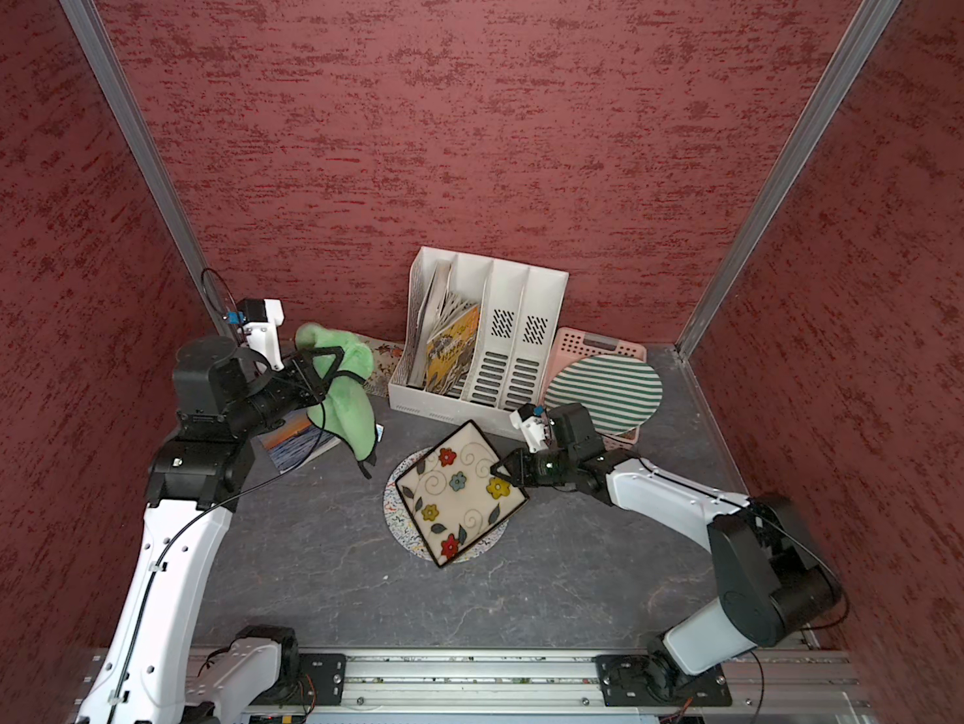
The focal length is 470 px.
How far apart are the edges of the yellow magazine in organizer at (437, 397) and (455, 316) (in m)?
0.21
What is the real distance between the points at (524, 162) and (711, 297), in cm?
56.9
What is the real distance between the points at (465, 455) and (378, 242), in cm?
50.1
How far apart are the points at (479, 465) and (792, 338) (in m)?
0.65
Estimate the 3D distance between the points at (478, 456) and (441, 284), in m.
0.37
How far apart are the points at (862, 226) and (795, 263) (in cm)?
14.4
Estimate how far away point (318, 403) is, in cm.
56.7
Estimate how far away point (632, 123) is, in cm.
84.6
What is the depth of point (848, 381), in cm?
78.2
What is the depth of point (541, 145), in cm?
87.5
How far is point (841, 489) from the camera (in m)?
0.79
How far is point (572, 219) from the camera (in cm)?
99.3
